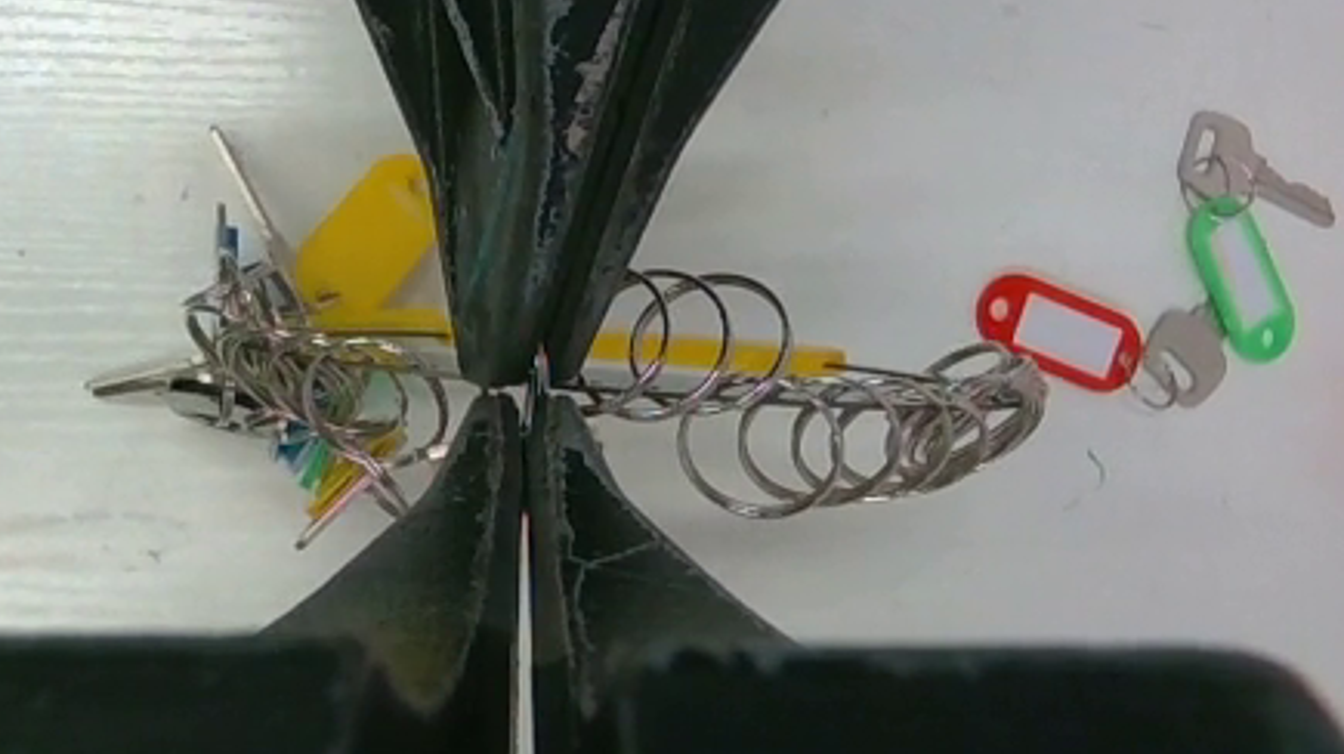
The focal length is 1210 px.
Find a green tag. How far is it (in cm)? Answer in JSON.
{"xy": [1228, 245], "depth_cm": 32.7}
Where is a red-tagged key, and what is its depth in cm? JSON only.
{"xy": [1082, 341], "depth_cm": 31.7}
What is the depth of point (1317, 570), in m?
0.33
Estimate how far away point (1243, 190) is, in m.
0.33
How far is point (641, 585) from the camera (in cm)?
8.7
